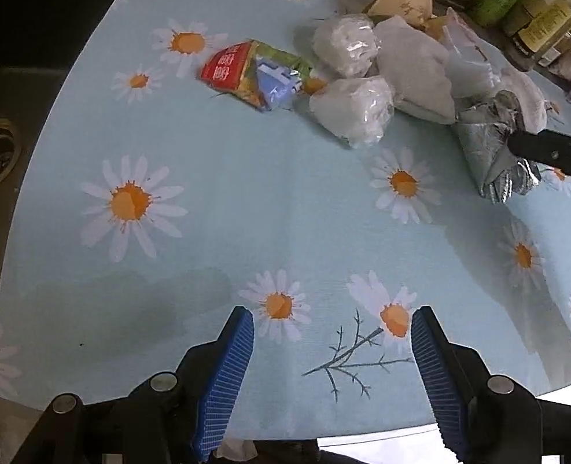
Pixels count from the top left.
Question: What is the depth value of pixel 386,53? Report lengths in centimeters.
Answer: approx. 24.1 centimetres

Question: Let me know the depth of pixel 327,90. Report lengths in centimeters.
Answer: approx. 22.4 centimetres

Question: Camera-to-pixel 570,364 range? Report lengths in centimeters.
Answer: approx. 23.9 centimetres

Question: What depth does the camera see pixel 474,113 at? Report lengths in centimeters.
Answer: approx. 23.4 centimetres

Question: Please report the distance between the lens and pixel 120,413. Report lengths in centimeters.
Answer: approx. 6.9 centimetres

